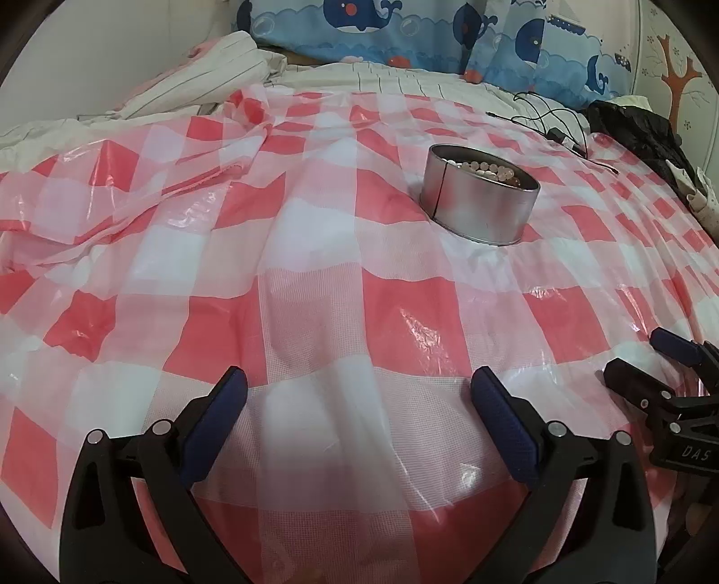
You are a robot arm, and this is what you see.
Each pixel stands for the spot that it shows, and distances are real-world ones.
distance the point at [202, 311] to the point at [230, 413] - 69 mm.
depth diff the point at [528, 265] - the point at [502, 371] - 56 mm.
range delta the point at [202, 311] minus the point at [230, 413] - 47 mm.
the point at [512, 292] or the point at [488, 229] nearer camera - The point at [512, 292].
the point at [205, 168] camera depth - 197 mm.
